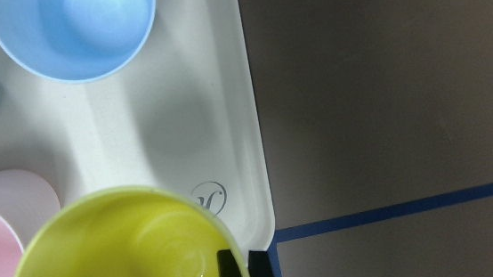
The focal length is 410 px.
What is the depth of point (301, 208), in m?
0.293
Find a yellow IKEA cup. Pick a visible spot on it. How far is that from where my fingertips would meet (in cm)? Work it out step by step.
Where the fingertips would meet: at (242, 276), depth ≈ 16.0 cm
Yellow IKEA cup: at (128, 251), depth ≈ 20.0 cm
Forward = object depth - fingertip depth = 20.0 - 16.0 = 4.0 cm
Right of the fingertips ≈ -5.2 cm
Down from the fingertips ≈ 0.2 cm
Total distance = √(forward² + right² + down²) = √(4.0² + (-5.2)² + 0.2²) = 6.6 cm
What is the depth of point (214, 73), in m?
0.271
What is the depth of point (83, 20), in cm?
25.7
